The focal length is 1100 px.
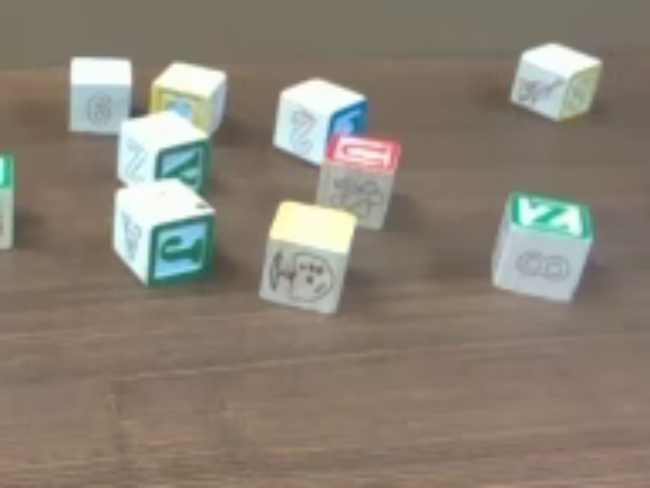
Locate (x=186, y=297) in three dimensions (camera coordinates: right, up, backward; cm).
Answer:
(-5.5, -2.1, -43.6)

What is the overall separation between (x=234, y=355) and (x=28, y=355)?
76 mm

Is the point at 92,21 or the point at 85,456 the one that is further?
the point at 92,21

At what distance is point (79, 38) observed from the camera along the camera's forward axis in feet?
2.011

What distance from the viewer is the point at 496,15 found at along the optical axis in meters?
0.701

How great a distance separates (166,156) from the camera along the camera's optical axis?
1.599 ft

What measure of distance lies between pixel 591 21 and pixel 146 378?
443mm

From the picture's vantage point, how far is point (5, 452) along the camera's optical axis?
345 mm

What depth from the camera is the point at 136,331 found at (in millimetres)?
413

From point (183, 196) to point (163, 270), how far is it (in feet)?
0.102

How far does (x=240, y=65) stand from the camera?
0.647 metres

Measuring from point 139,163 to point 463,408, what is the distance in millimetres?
178

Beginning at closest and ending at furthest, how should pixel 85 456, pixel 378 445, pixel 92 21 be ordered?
pixel 85 456
pixel 378 445
pixel 92 21

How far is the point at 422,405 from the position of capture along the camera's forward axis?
40.7cm

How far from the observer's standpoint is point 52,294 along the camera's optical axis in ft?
1.386

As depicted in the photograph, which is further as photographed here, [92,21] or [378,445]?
[92,21]

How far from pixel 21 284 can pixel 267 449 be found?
125mm

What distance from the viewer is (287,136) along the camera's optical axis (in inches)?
21.81

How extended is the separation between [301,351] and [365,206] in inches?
4.21

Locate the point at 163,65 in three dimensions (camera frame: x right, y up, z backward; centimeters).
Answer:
(-9.4, 10.4, -63.7)

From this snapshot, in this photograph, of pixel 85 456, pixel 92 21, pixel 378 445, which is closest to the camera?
pixel 85 456

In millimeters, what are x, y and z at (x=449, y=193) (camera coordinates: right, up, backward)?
(55, 24, -545)
